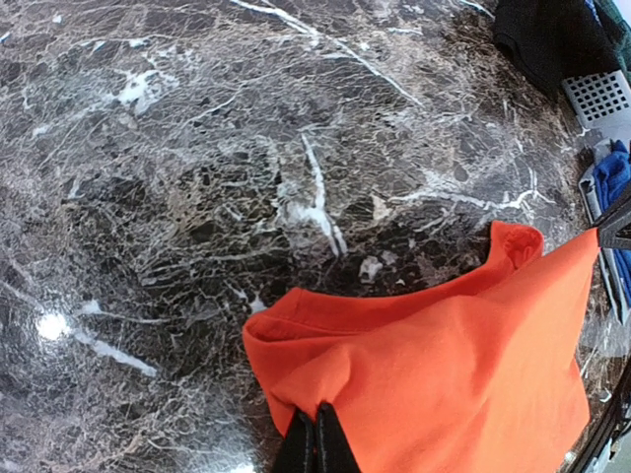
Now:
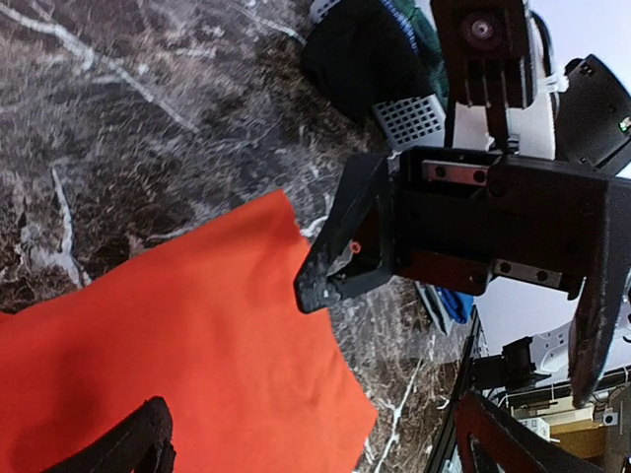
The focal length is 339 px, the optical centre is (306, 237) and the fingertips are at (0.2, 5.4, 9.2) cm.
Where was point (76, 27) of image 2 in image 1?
[294, 10]
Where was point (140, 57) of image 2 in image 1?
[359, 35]
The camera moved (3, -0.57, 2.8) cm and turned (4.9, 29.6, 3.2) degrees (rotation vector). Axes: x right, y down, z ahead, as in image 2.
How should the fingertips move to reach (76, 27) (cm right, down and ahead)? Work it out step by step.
Match in image 1: (294, 10)
Lens distortion: too large to triangulate
Depth by eye ≈ 15.3 cm
Right of the camera ≈ -14.9 cm
Down from the camera ≈ -13.6 cm
Offset = (right, down, depth) − fingertips = (-14.9, -13.6, 15.3) − (0.2, 5.4, 9.2) = (-15.1, -19.0, 6.1) cm
Between the fingers? no
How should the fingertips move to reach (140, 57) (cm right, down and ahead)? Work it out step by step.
Match in image 1: (359, 35)
Lens distortion: too large to triangulate
Depth by eye ≈ 19.1 cm
Right of the camera ≈ -11.5 cm
Down from the camera ≈ -12.4 cm
Offset = (right, down, depth) − fingertips = (-11.5, -12.4, 19.1) − (0.2, 5.4, 9.2) = (-11.7, -17.8, 9.9) cm
Between the fingers? no
